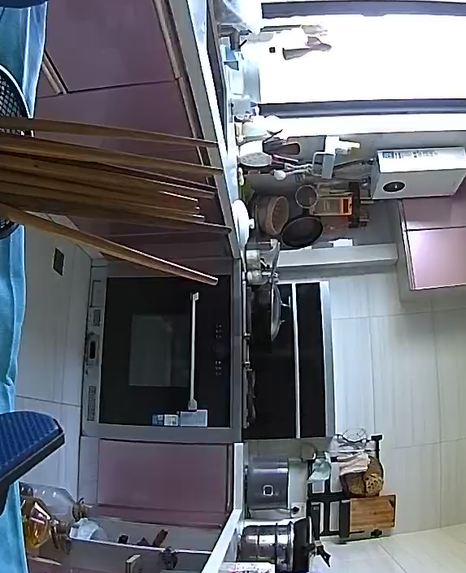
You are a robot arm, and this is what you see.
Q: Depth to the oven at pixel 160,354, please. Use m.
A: Around 2.45 m.
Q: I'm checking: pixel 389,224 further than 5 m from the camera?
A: No.
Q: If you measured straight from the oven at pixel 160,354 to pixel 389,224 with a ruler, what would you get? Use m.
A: Around 1.65 m.
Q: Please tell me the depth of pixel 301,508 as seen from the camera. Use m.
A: Around 2.66 m.
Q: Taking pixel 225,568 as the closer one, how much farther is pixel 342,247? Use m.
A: Around 1.63 m.
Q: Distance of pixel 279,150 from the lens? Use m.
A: Around 2.46 m.
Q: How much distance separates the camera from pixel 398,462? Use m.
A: Around 2.73 m.
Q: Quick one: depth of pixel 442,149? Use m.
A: Around 2.57 m.
